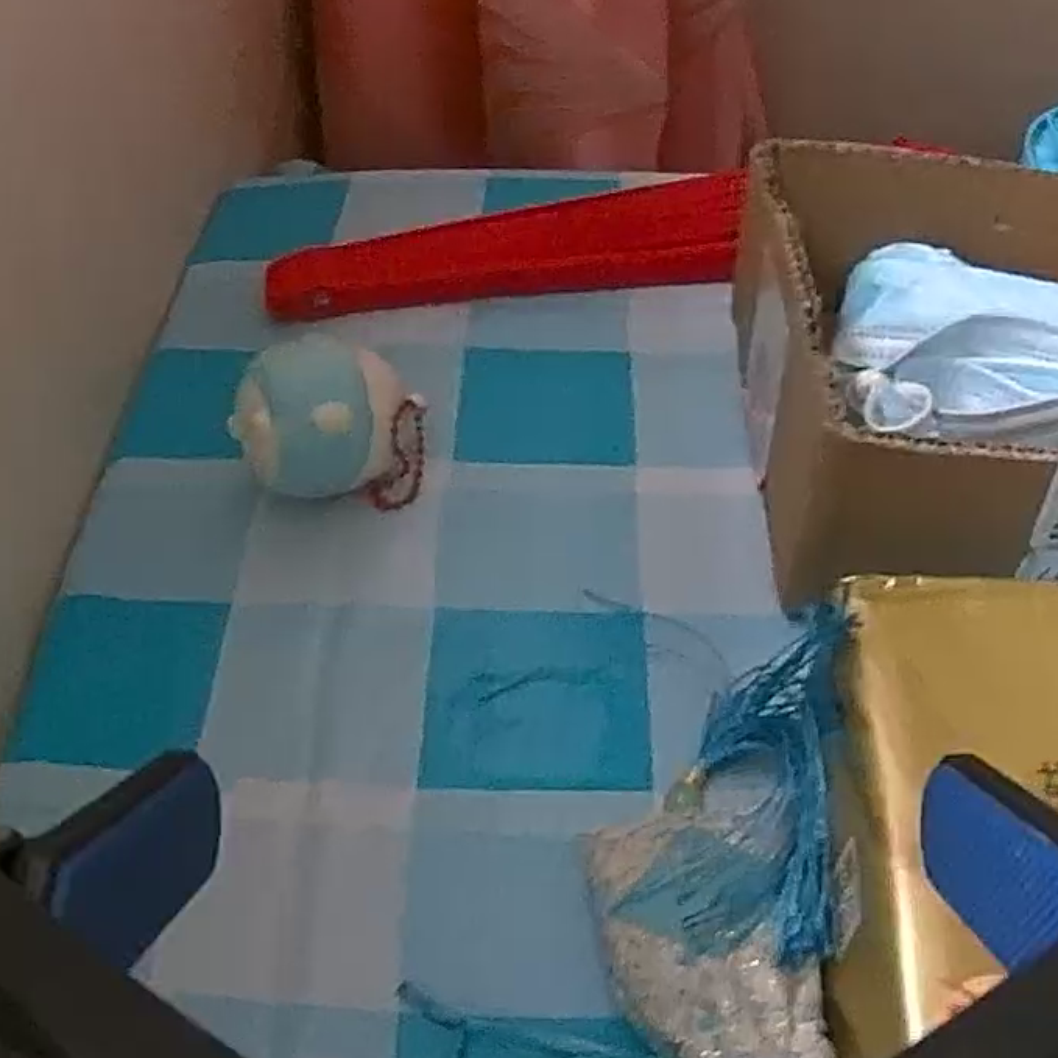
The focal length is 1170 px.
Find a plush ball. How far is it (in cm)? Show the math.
Pixel: (320, 405)
Edge pixels: (235, 399), (395, 433)
Size in the image = √((395 − 235)² + (433 − 399)²) = 164 px
Real size ≈ 4.5 cm
Depth = focal length × real size / size in the image = 1170 × 4.5 / 164 = 32.1 cm
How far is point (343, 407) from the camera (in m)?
0.307
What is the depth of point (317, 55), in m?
0.583
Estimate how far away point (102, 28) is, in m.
0.323
